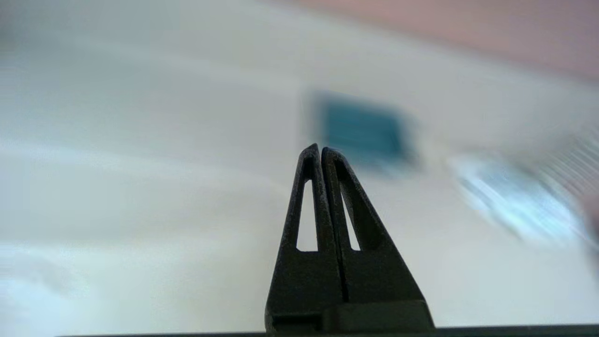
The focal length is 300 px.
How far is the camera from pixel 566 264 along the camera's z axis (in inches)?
13.77

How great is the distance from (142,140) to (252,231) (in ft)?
0.425

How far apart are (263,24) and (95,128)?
0.257 metres

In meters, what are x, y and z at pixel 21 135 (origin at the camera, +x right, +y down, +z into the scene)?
(-0.233, -0.029, 0.247)

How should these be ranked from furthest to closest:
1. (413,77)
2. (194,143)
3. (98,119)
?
(413,77) > (194,143) > (98,119)

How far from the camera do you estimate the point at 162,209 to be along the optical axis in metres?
0.273

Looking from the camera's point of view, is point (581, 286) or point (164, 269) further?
point (581, 286)

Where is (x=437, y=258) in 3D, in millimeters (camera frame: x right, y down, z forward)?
(145, 94, 318)

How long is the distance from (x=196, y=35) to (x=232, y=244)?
0.274 m

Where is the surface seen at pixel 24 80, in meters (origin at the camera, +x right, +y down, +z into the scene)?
(-0.230, -0.075, 0.248)

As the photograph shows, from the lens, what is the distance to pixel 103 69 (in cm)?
27.3

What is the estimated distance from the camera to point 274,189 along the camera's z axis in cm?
31.8

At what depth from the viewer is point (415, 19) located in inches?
17.27

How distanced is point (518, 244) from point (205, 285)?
34.8 cm

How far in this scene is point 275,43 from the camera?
16.12 inches

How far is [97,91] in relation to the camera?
10.23 inches

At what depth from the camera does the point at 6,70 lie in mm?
248

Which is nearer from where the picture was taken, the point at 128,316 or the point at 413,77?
the point at 128,316

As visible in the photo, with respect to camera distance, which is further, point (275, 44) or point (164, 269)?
point (275, 44)

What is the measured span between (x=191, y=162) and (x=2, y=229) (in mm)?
172

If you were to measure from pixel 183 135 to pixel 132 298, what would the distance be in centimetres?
15.5

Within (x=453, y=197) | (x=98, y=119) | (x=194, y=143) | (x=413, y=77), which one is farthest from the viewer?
(x=413, y=77)

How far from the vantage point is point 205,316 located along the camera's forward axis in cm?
25.6
